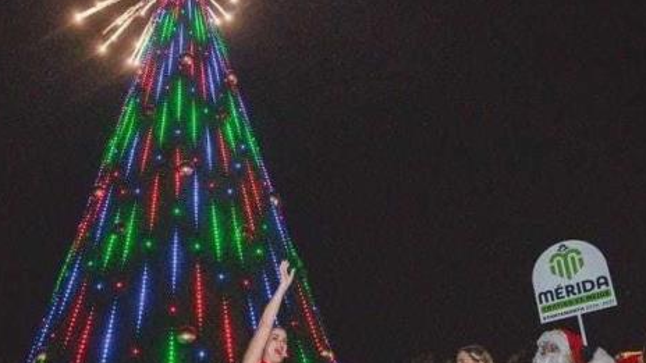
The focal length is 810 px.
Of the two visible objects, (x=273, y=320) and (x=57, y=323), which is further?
(x=57, y=323)

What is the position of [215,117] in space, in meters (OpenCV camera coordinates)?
(-2.67, -1.55, 19.90)

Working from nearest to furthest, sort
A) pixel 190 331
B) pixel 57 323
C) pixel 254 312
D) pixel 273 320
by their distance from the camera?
pixel 273 320
pixel 190 331
pixel 57 323
pixel 254 312

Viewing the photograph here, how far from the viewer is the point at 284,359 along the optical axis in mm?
7606

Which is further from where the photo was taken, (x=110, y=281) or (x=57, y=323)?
(x=110, y=281)

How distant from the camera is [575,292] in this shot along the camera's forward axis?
10910 mm

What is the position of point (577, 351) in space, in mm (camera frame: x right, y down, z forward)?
(2808, 1904, 9228)

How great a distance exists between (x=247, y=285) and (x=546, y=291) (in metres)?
11.8

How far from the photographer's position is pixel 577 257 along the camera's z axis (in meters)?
11.0

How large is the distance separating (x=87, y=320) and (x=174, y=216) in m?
3.94

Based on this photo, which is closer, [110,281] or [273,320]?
[273,320]

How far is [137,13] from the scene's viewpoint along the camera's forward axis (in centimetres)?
1863

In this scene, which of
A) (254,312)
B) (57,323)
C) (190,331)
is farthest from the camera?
(254,312)

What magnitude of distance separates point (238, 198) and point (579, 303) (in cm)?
1061

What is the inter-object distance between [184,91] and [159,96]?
1.34 meters

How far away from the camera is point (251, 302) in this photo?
2115cm

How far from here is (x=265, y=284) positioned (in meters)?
20.3

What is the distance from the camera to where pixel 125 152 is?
1910 cm

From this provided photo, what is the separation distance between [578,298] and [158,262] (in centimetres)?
1788

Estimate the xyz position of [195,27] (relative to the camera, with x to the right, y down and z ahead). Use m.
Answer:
(-3.02, -3.60, 19.19)

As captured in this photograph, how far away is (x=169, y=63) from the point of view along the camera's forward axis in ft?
63.4

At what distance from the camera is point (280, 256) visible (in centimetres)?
2030

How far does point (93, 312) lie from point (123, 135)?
535 centimetres
